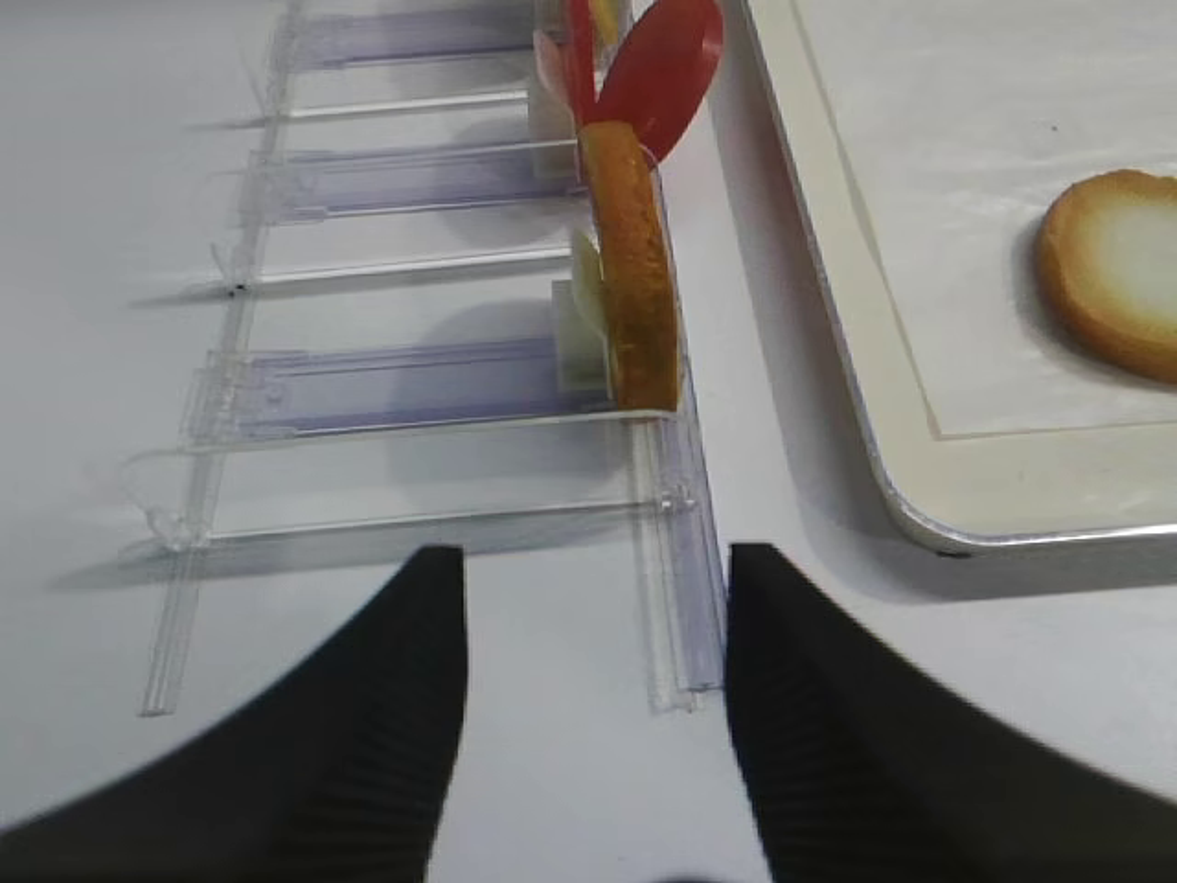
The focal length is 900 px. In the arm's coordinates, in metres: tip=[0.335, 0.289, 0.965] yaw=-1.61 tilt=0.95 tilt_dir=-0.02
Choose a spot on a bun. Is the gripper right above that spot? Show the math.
Bun: pixel (1106, 256)
Where the gripper would land: (606, 813)
Offset right in the image ≈ 0.193 m
Offset up in the image ≈ 0.188 m
Image right, in the arm's axes = (cos(yaw), sin(yaw)) = (cos(-1.61), sin(-1.61)) = (-0.039, -0.999)
Image up, in the arm's axes = (-sin(yaw), cos(yaw)) = (0.999, -0.039)
Move = offset right × image right + offset up × image up = 0.193 × (-0.039, -0.999) + 0.188 × (0.999, -0.039) = (0.180, -0.200) m
New position = tip + move = (0.335, 0.289) + (0.180, -0.200) = (0.515, 0.089) m
Length of the move = √(0.180² + (-0.200)²) = 0.269 m
Lined up (within 0.02 m)? 0.269 ≥ 0.02, so no
